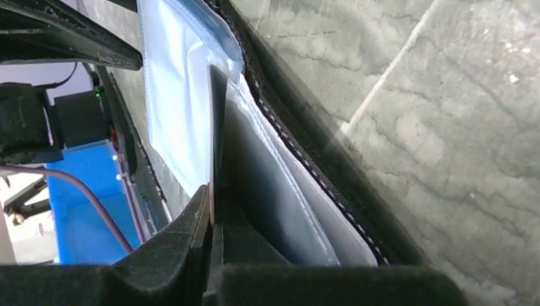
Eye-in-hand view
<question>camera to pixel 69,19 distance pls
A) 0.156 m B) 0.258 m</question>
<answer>A</answer>
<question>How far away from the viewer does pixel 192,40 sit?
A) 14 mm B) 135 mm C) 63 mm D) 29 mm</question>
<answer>B</answer>
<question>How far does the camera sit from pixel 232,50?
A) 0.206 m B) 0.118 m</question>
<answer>B</answer>
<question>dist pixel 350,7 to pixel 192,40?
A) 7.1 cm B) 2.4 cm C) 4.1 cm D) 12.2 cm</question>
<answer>A</answer>
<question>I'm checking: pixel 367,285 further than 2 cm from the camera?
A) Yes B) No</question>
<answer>A</answer>
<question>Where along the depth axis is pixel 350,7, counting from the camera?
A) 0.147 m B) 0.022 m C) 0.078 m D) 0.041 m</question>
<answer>C</answer>
